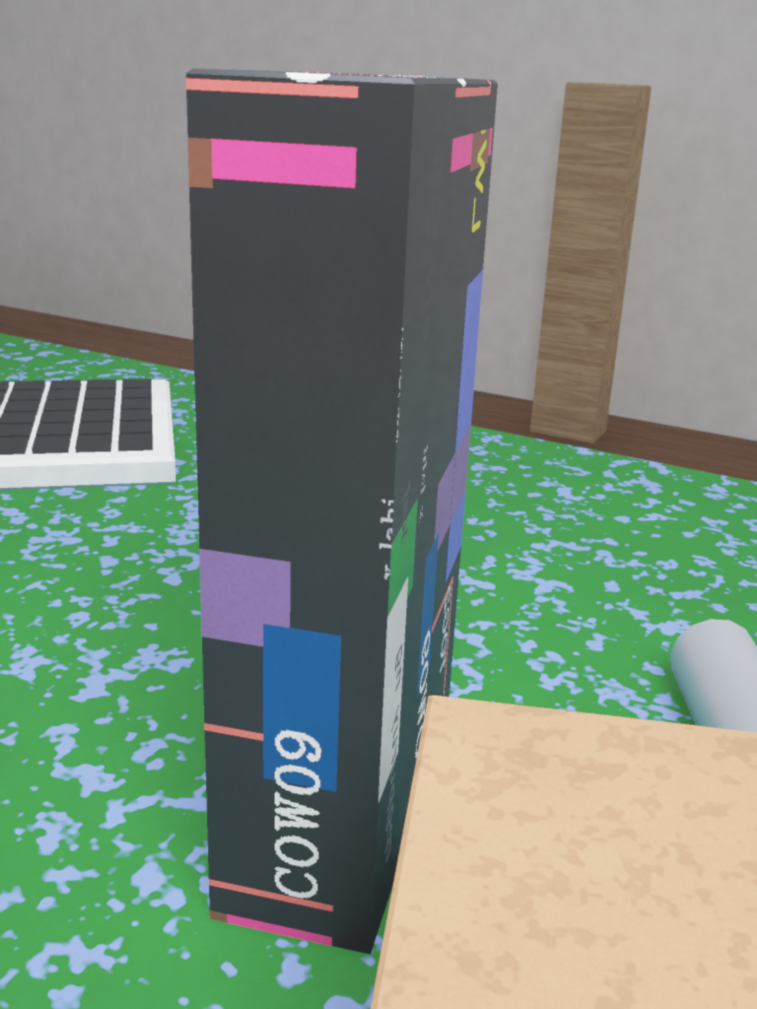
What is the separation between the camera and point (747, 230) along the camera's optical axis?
2659 mm

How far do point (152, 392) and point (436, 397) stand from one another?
376 mm

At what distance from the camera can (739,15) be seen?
2510 millimetres

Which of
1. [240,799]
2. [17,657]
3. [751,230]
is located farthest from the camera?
[751,230]

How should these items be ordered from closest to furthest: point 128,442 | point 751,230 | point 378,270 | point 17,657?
point 378,270
point 17,657
point 128,442
point 751,230

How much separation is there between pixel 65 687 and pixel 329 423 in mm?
180

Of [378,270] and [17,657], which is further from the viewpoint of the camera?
[17,657]

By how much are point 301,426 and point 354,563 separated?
0.028 meters

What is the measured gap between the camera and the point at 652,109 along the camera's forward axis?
8.764 feet

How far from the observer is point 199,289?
18.2 centimetres

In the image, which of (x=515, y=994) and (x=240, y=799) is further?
(x=240, y=799)

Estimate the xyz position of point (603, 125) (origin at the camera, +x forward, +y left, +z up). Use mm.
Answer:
(2460, -534, 898)

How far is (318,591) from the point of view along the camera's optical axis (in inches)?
7.82

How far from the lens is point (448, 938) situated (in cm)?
13.1

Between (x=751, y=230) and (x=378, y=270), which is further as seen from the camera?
(x=751, y=230)

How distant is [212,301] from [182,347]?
3.408m

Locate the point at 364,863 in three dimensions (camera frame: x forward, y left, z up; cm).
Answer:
(22.1, 0.3, -7.6)

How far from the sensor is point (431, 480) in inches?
8.94

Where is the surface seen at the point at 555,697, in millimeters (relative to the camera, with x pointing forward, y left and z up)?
(330, -56, -61)

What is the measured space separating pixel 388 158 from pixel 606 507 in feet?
1.095

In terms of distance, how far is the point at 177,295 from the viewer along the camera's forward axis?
3.564m

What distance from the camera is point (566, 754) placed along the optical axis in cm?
16.8

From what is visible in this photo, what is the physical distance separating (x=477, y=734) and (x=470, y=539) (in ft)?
0.886
